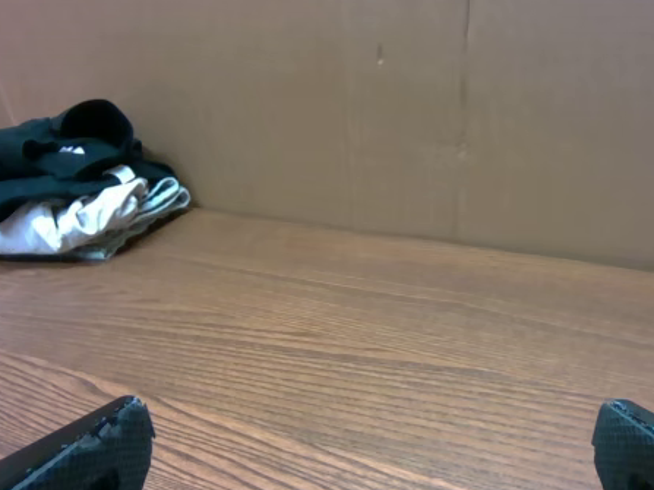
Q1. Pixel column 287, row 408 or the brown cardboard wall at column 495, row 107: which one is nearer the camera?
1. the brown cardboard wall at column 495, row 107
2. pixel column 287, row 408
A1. 2

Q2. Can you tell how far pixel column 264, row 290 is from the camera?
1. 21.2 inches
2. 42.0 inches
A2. 1

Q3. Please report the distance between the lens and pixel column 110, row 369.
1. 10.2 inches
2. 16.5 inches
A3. 2

